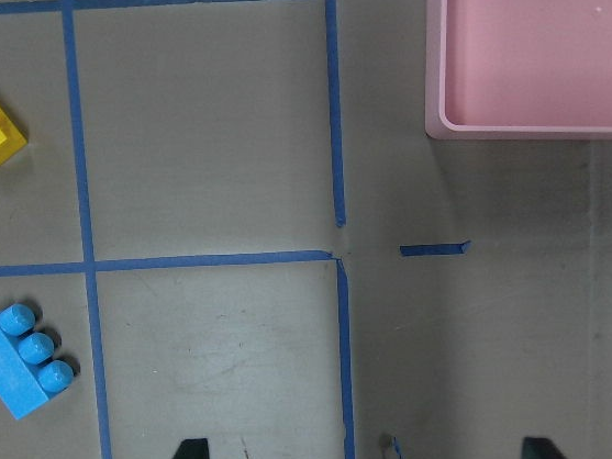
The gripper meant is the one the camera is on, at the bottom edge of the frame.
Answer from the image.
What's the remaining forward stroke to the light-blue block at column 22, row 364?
Looks like 0.296m.
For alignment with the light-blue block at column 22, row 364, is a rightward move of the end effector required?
no
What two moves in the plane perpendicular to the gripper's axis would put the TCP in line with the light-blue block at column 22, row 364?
It's 0.295m to the left and 0.068m down in the gripper's frame.
